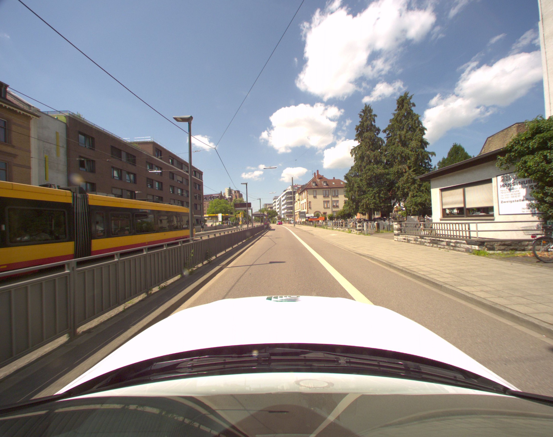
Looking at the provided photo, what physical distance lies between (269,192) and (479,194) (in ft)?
148

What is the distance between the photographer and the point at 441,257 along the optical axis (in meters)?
6.73

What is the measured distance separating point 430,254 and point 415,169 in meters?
21.9

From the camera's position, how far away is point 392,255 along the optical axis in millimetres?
7698

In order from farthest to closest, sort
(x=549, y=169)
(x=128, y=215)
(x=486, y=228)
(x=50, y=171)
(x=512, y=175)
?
(x=50, y=171), (x=128, y=215), (x=486, y=228), (x=512, y=175), (x=549, y=169)

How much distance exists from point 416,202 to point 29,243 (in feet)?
95.7

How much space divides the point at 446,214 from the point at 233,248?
11252 mm

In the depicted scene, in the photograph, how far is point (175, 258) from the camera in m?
5.13

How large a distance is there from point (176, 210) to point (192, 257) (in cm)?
1323

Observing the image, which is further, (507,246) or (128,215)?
(128,215)

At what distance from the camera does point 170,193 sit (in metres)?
44.3

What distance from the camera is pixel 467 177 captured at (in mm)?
9166

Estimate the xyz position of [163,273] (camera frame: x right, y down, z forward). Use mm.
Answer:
(-2577, 1228, 4576)

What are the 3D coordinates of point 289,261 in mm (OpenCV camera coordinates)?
(324, 1570, 7425)

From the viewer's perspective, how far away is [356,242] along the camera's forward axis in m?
12.4

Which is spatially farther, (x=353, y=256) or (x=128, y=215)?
(x=128, y=215)

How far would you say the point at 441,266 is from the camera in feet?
18.7

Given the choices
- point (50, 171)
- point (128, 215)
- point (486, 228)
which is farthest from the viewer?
point (50, 171)

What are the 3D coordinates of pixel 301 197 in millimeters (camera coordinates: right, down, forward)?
(7550, -6967, 75617)

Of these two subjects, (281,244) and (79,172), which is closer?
(281,244)

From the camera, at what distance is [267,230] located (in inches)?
1262

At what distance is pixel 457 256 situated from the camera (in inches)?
263

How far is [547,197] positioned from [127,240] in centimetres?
1757
